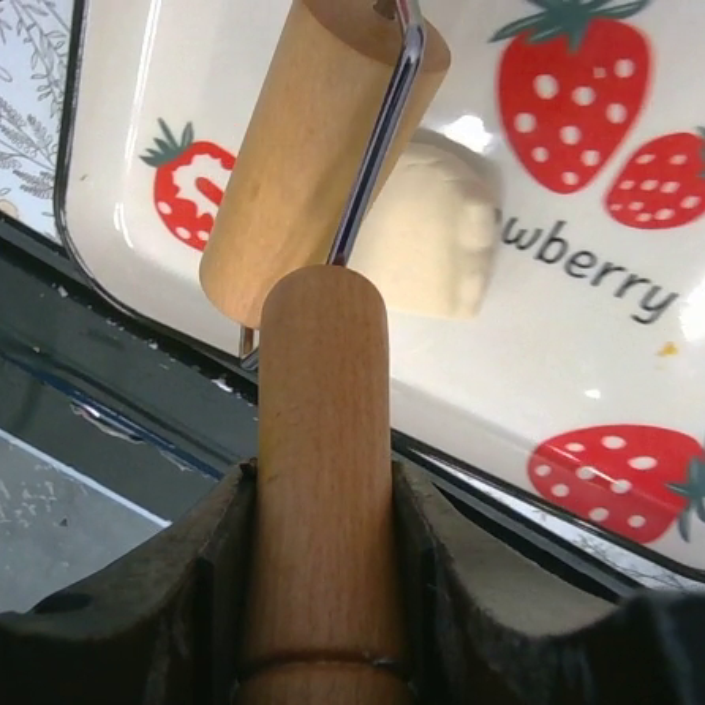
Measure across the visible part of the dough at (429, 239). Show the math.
Real span ≈ 6.2 cm
Endpoints: (406, 310), (457, 156)
Span in pixels = sqrt((457 - 406)^2 + (310 - 156)^2) = 162 px
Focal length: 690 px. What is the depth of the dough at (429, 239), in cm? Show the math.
Distance = focal length * real span / span in pixels = 690 * 6.2 / 162 = 26.4 cm
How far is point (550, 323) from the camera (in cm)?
26.5
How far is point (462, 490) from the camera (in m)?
0.335
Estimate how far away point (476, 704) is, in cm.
7.0
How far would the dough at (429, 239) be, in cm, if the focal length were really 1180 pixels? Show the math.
Distance = focal length * real span / span in pixels = 1180 * 6.2 / 162 = 45.2 cm
